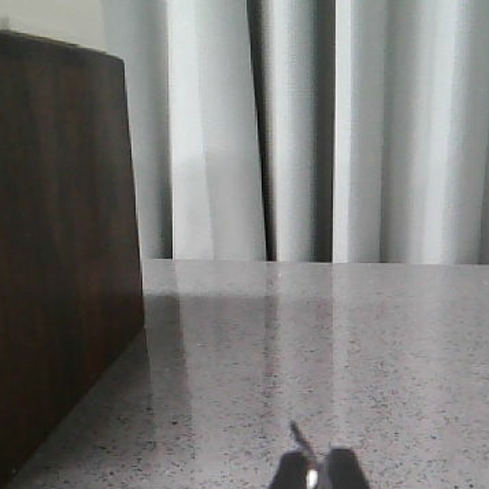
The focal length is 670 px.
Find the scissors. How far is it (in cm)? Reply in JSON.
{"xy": [302, 436], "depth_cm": 37.5}
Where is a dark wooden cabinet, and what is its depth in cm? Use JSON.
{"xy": [17, 247], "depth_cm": 32.8}
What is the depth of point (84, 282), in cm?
41.5
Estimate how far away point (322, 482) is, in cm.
10.0
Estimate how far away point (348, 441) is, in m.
0.37
